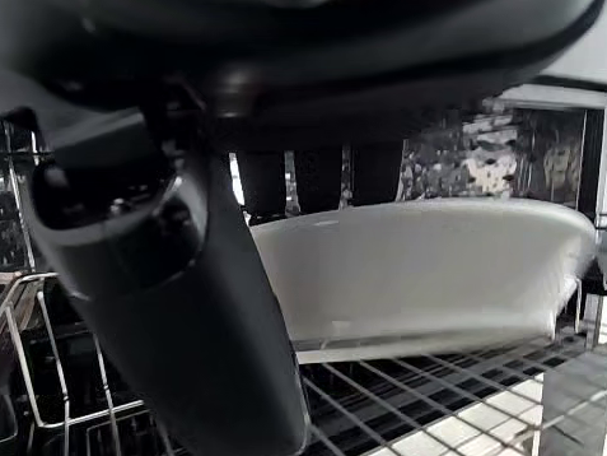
Tell me the distance from the camera to the surface at (258, 55). Report lengths in centimeters. Just the number. 5.0
Figure out whether the surface at (426, 398) or the surface at (225, 84) is nearer the camera. surface at (225, 84)
Q: distance between the surface at (225, 84) and the surface at (258, 55) in centimeters? Just the number. 0.6
distance the surface at (173, 347) and the surface at (348, 135)
Report lengths in centimeters. Just the number. 5.0
